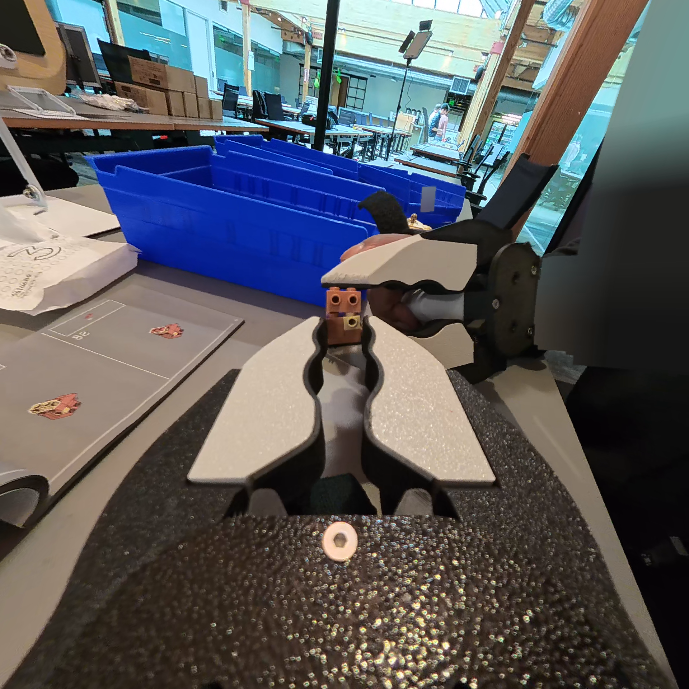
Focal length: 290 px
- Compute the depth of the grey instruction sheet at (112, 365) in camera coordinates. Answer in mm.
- ~217 mm
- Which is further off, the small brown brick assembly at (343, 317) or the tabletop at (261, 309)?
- the tabletop
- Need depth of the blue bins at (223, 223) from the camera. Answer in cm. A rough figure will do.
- ~29 cm
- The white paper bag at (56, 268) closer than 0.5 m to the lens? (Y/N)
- Y
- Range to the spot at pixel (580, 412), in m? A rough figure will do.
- ~0.27 m
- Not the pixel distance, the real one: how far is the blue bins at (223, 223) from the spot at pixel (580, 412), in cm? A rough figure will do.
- ~39 cm
